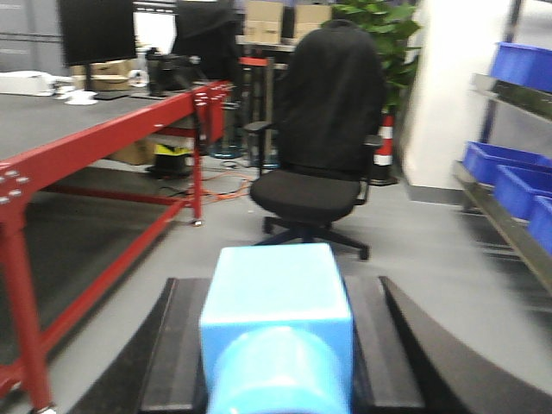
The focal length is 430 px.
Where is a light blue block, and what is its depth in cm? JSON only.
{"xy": [277, 319], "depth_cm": 8.2}
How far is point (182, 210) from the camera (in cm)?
261.9
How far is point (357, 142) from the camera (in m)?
2.161
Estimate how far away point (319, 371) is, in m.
0.077
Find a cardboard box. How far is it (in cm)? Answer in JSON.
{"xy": [260, 15], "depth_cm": 315.0}
